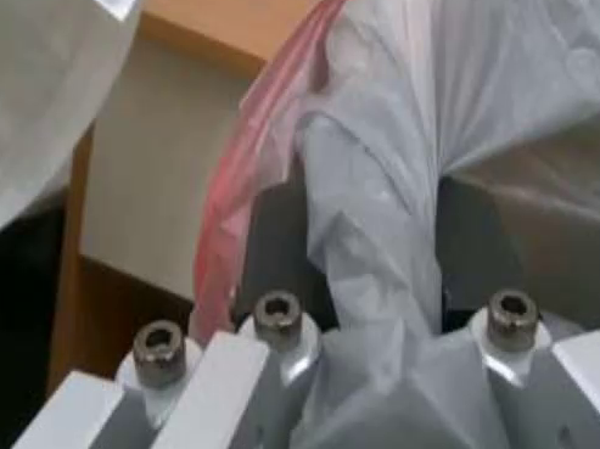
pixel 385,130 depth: 113mm
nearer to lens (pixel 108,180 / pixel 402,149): pixel 402,149
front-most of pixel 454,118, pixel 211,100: pixel 454,118
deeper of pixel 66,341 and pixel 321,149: pixel 66,341
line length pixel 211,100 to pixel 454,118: 322mm
